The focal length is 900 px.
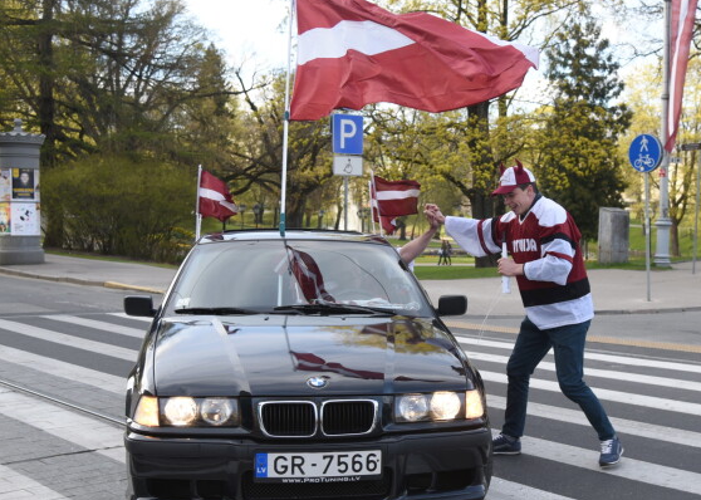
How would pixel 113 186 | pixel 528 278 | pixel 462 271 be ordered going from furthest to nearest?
pixel 113 186
pixel 462 271
pixel 528 278

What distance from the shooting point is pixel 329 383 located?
159 inches

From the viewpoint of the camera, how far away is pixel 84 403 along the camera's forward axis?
24.3ft

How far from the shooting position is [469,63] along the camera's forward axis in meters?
10.4

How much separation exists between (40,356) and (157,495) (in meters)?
6.42

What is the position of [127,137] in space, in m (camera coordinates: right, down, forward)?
(-8.75, -4.41, 35.40)

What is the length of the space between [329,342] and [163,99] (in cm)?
3689

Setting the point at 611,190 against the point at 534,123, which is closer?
the point at 534,123

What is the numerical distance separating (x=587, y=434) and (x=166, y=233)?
26625 millimetres

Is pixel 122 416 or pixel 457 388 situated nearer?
pixel 457 388

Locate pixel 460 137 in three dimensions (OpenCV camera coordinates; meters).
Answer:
(3.45, -3.53, 28.08)

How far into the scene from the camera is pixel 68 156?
36253mm

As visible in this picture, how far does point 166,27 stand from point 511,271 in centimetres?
3445

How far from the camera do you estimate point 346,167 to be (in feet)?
44.9

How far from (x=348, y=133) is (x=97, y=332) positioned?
15.7 ft

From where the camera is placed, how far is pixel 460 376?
171 inches

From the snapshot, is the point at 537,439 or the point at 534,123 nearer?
the point at 537,439

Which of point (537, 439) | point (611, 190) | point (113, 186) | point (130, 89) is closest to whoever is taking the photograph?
point (537, 439)

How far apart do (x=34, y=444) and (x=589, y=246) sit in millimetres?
67936

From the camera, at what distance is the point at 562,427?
22.0ft

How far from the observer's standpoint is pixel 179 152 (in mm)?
38087

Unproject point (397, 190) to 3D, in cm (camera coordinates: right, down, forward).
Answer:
(61, -77, 1149)

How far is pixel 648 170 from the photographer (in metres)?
16.9
